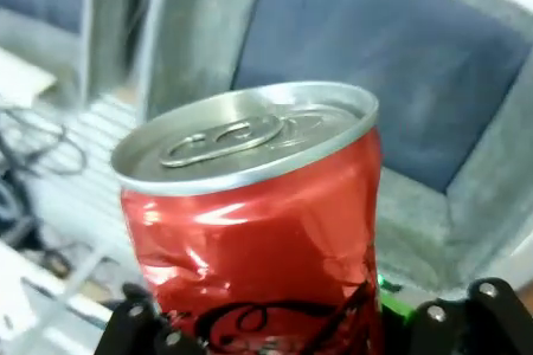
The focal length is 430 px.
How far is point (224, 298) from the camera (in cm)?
10.6
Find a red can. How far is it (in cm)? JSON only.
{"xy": [250, 185], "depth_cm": 9.8}
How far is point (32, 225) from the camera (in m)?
0.852
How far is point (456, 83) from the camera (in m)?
0.324
